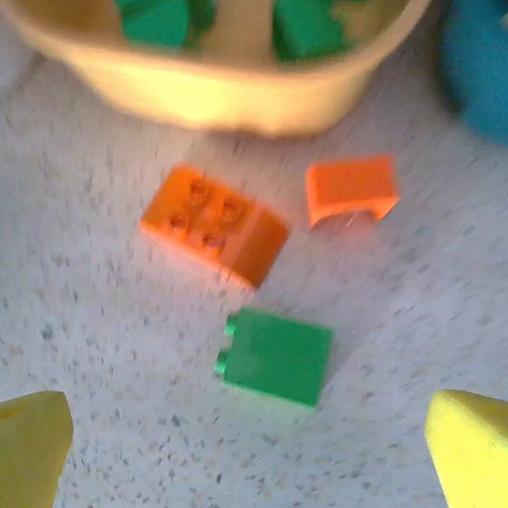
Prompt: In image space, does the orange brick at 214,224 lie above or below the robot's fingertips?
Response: Above

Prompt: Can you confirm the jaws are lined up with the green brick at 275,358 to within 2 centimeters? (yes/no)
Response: No

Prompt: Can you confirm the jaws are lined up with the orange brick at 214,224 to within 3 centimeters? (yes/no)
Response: Yes

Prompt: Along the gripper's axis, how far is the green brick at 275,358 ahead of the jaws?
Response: 6.1 centimeters

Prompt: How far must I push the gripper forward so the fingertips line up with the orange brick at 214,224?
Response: 9.2 centimeters

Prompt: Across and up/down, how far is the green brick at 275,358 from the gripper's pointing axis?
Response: Right: 1.2 centimeters; down: 3.5 centimeters

